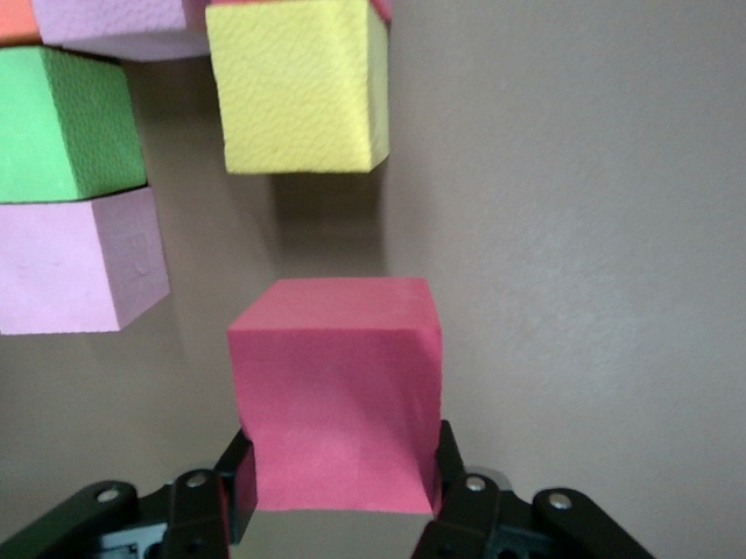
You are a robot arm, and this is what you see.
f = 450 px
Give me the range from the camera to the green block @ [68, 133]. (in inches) 7
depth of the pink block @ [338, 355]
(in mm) 125
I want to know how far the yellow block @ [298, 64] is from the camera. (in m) 0.16
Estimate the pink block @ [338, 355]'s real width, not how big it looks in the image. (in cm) 6
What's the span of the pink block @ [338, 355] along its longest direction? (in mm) 82
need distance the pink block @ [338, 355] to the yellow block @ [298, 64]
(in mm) 109
